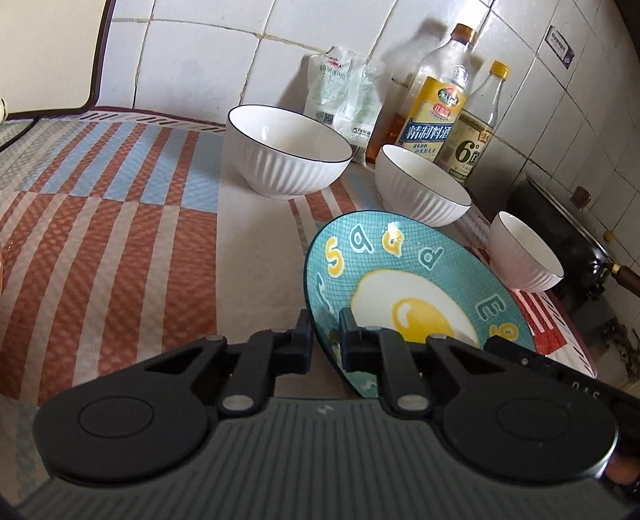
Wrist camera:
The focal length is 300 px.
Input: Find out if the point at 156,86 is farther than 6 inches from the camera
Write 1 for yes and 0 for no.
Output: 1
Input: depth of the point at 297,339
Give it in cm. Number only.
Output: 10.6
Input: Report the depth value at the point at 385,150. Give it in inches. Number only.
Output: 12.8
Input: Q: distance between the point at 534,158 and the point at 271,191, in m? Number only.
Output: 0.648
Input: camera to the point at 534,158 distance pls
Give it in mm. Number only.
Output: 556
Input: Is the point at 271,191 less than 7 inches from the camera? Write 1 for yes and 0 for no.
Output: 0
